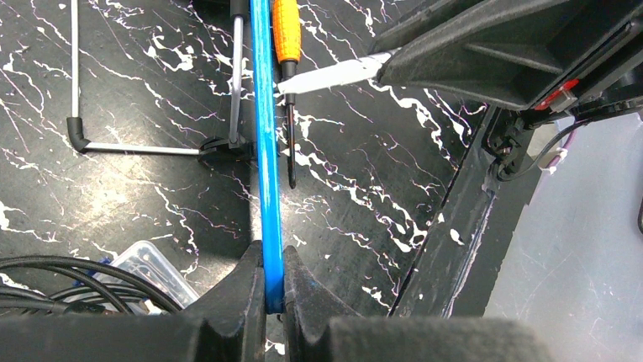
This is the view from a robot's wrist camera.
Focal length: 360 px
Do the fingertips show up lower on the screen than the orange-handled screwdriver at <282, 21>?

Yes.

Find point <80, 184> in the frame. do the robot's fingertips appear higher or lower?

Lower.

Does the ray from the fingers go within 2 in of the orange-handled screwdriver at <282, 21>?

Yes.

